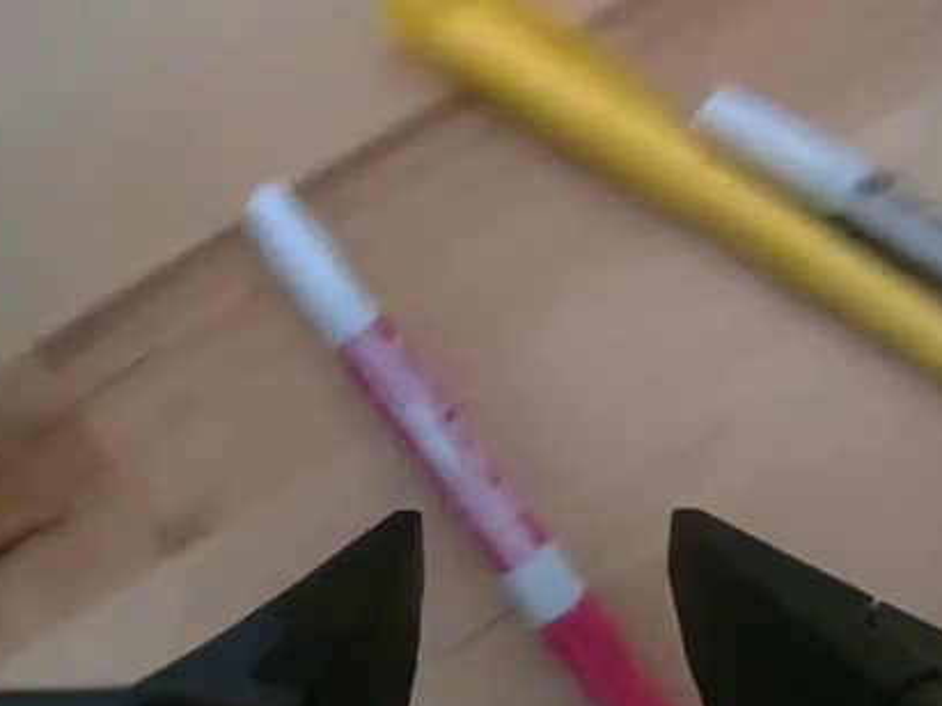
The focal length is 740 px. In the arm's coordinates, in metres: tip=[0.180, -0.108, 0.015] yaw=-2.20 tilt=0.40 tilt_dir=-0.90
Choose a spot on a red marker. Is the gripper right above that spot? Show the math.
Red marker: at (436, 448)
Spot straight below the gripper: (526, 528)
Error right in the picture ≈ -0.016 m
Error up in the picture ≈ 0.015 m
Picture right, in the arm's axes = (cos(yaw), sin(yaw)) = (cos(-2.20), sin(-2.20)) = (-0.589, -0.808)
Picture up, in the arm's axes = (-sin(yaw), cos(yaw)) = (0.808, -0.589)
Move = error right · picture right + error up · picture up = -0.016 · (-0.589, -0.808) + 0.015 · (0.808, -0.589) = (0.022, 0.004) m
Goal = tip + move = (0.180, -0.108) + (0.022, 0.004) = (0.202, -0.104) m
Length of the move = √(0.022² + 0.004²) = 0.022 m
Lined up (within 0.02 m)? 0.022 ≥ 0.02, so no
